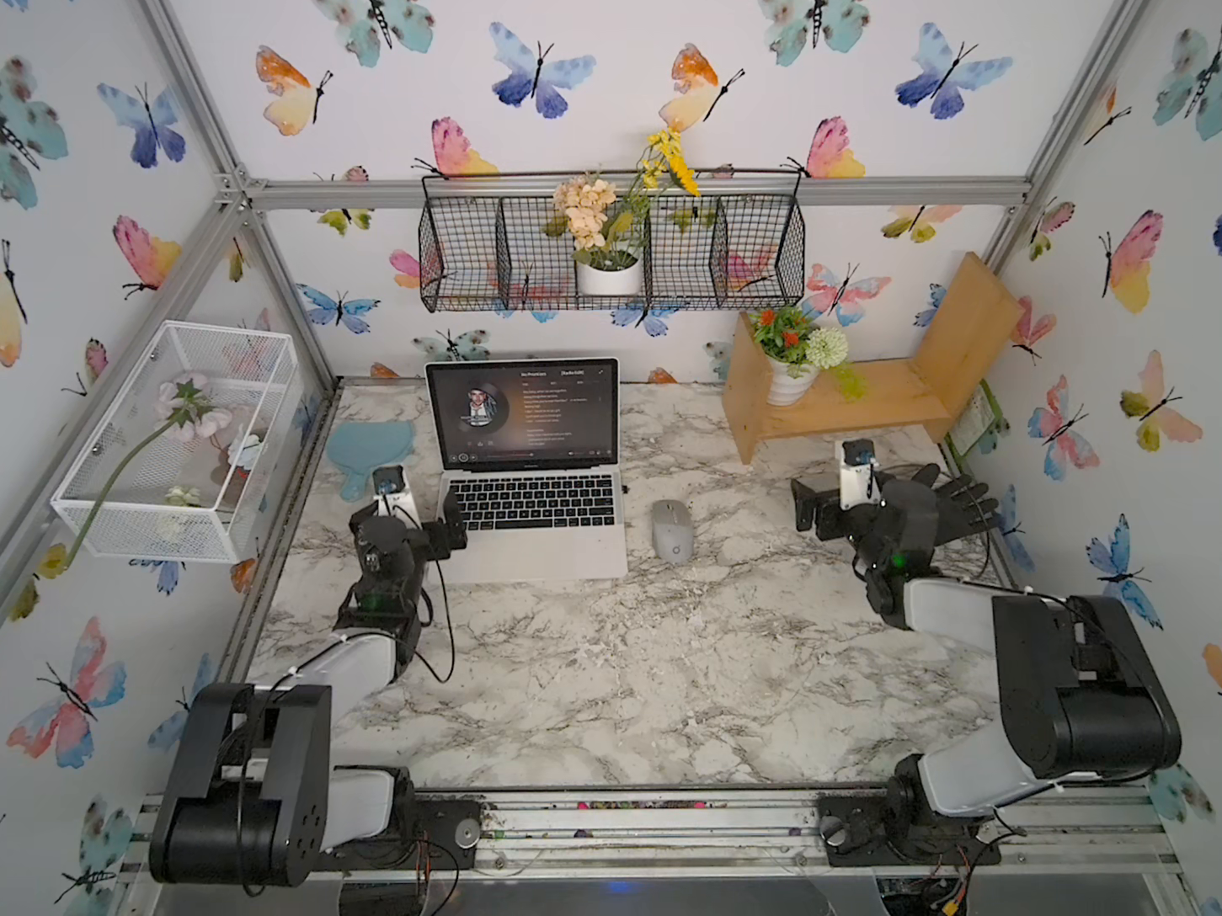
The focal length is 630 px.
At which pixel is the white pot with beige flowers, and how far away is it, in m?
(606, 253), 0.908 m
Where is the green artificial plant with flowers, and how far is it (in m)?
(785, 336), 0.974 m
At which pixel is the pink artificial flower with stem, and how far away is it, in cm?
(184, 404), 73.0 cm
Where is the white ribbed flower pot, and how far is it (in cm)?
(787, 384), 102.0 cm
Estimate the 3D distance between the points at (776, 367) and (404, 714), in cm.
73.5
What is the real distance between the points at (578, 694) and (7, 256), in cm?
80.1
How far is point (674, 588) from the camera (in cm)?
95.8
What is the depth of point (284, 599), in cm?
95.3
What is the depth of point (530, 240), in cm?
99.9
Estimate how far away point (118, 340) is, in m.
0.736
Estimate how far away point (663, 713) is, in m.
0.849
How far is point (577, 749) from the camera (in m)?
0.818
